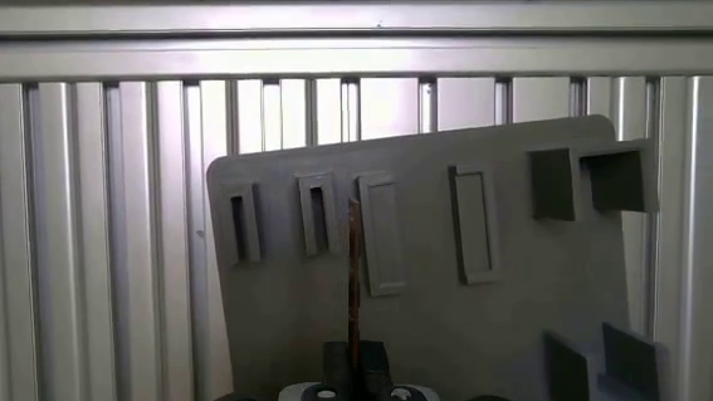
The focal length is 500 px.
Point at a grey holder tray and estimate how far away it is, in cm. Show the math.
Position in the image: (493, 264)
Opposite edges: (223, 304), (624, 269)
Size in the image = √((624 − 223)² + (304 − 269)²) = 403 px
Physical size ≈ 20.5 cm
Distance from the camera = focal length × physical size ÷ size in the image = 500 × 20.5 ÷ 403 = 25.4 cm
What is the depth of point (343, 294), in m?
0.247
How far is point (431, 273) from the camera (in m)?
0.248
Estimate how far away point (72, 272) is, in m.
0.250
